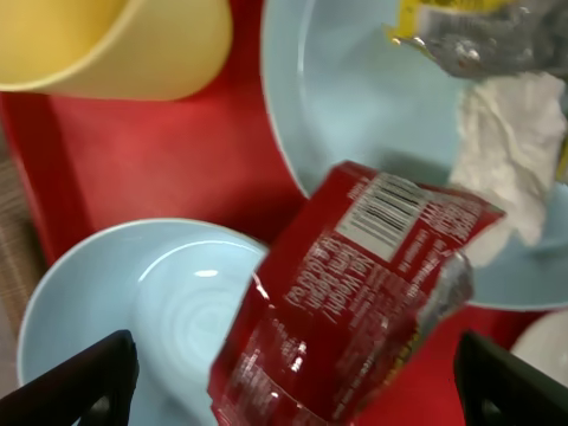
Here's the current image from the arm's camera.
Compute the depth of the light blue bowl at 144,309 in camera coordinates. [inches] approximately 7.0 in
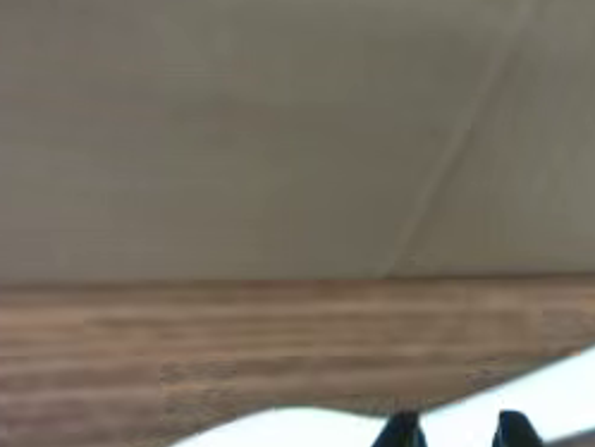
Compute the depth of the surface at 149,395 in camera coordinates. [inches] approximately 6.2 in
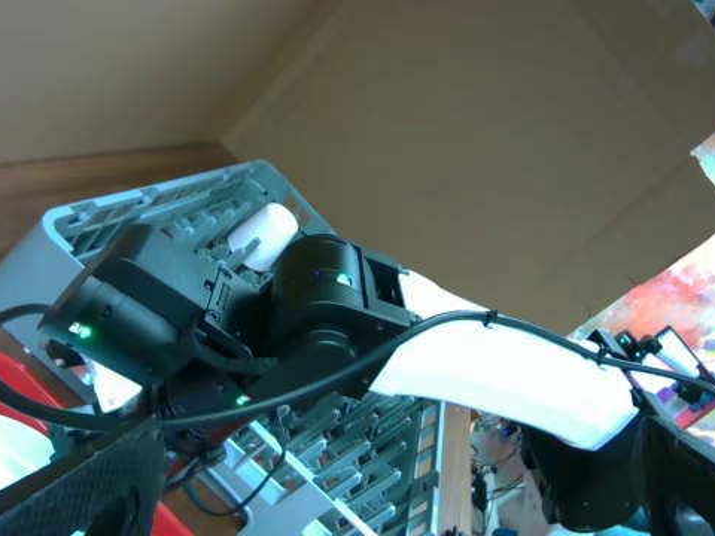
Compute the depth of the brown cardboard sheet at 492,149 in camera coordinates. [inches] approximately 35.9 in
